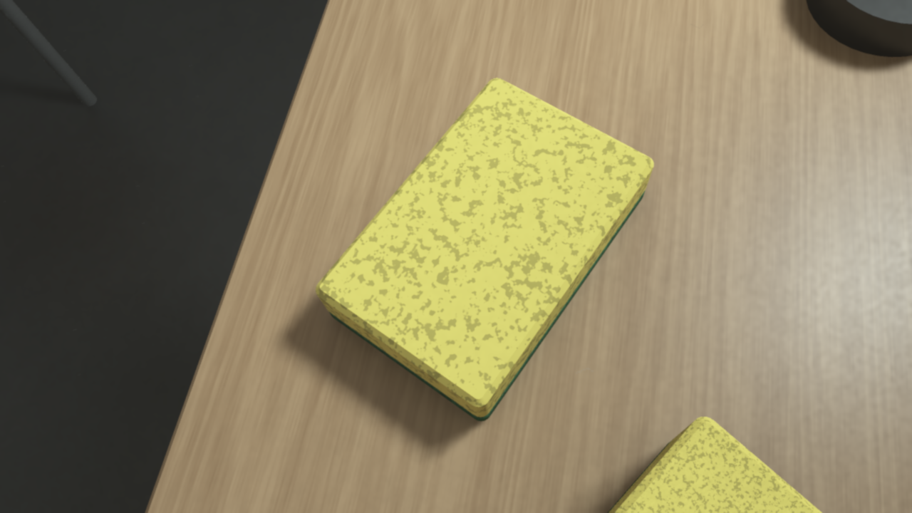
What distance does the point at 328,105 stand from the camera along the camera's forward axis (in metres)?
0.301

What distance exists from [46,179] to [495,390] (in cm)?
139.7

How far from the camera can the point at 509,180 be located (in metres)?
0.249

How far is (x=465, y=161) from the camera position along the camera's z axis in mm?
254

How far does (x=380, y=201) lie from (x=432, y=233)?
1.74 inches

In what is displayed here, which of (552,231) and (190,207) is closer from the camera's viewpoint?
(552,231)

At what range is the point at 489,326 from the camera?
0.227 metres

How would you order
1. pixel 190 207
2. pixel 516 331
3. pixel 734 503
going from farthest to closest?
1. pixel 190 207
2. pixel 516 331
3. pixel 734 503

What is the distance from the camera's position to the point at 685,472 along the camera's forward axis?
0.189 metres

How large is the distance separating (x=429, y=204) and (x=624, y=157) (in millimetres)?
72

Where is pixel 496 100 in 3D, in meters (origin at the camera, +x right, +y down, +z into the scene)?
(0.016, -0.059, 0.264)

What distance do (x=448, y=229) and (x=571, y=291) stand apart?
0.048 metres

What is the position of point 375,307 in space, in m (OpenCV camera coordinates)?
(-0.027, 0.017, 0.233)

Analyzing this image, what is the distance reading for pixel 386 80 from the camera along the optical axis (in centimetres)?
30.4

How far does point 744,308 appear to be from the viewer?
0.249 meters

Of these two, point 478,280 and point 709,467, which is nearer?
point 709,467

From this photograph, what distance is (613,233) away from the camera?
25.3 cm
